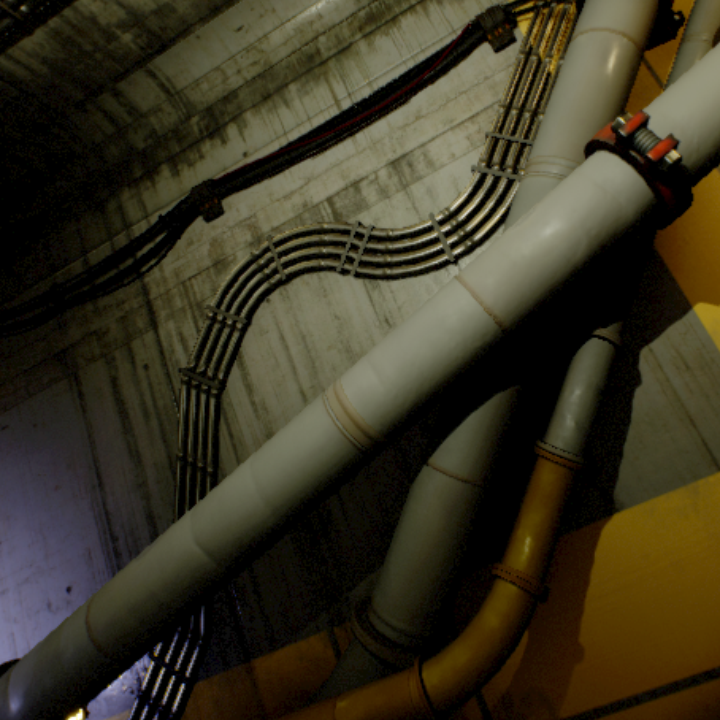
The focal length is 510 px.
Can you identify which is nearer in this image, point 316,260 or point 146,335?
point 316,260

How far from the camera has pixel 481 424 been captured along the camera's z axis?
3061 millimetres

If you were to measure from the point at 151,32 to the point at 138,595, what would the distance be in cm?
456

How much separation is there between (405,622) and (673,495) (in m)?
1.92

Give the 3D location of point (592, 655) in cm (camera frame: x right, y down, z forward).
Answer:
(155, 193, 337)

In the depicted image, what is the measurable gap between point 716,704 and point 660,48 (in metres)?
4.54

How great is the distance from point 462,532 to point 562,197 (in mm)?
2028

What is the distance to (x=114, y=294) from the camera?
5.24 m

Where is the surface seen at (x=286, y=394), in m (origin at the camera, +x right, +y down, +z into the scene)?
(-0.59, 0.27, 4.42)

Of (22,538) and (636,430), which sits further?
(22,538)

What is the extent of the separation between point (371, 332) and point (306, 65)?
2685mm

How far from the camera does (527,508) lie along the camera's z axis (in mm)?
2915

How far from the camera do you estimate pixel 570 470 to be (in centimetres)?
286

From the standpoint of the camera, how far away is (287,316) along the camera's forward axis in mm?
4485

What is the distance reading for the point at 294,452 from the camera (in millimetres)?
2964

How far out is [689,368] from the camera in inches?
128

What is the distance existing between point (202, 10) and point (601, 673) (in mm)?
6119

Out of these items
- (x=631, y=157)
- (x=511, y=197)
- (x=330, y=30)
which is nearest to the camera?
(x=631, y=157)

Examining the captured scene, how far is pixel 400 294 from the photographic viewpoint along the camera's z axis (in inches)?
162

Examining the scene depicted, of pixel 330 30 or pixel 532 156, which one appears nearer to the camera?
pixel 532 156

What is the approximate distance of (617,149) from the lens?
2386 millimetres

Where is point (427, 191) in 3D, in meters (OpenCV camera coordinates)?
(0.58, -1.42, 4.11)

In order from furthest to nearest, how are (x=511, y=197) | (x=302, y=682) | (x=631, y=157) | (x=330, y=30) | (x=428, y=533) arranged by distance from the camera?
(x=330, y=30) > (x=302, y=682) > (x=511, y=197) > (x=428, y=533) > (x=631, y=157)
